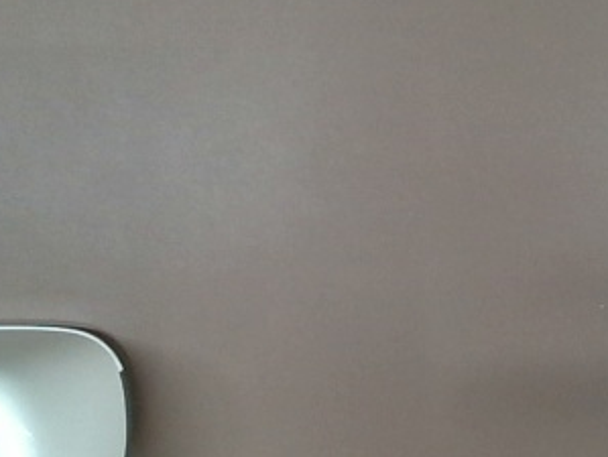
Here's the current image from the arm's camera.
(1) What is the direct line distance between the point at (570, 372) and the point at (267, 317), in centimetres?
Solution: 24.0
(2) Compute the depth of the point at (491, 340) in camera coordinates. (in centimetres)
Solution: 59.7
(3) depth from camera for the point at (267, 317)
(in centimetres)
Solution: 61.8
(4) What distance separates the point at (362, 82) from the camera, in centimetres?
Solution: 60.6
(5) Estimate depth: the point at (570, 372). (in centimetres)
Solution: 59.0
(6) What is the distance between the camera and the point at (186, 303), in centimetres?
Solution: 62.6
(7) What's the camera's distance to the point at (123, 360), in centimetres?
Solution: 63.2
